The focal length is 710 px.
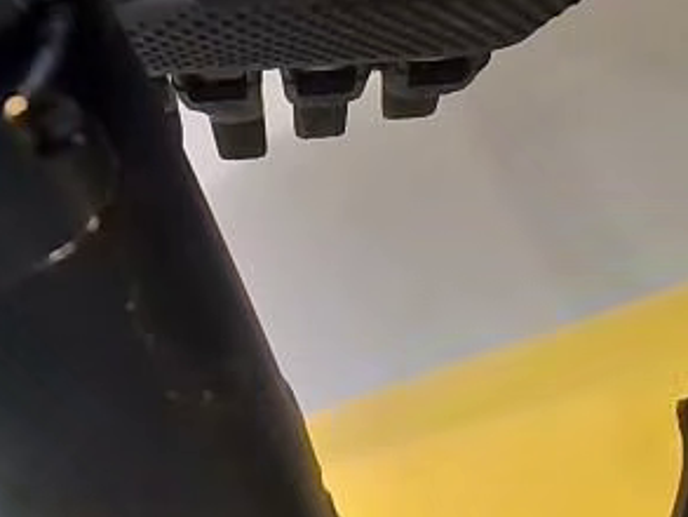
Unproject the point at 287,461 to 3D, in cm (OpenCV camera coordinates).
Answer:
(-0.7, 2.4, 8.1)

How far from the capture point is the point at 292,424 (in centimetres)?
8.4

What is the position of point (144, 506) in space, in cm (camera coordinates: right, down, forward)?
(-2.1, 2.6, 6.9)

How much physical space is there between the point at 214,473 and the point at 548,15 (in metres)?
0.06

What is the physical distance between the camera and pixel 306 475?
8.6 centimetres

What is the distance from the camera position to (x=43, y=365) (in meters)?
0.06

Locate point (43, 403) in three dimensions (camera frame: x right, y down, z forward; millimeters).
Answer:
(-28, 13, 62)

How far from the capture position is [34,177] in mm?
59

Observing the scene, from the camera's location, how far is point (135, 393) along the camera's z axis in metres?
0.07

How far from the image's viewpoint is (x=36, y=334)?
60 mm

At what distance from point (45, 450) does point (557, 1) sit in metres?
0.06

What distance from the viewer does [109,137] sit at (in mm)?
62

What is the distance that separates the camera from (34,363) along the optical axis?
6.0 cm

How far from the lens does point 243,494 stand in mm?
76

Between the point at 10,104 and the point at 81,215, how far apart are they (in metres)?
0.01

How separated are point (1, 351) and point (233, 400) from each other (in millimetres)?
25
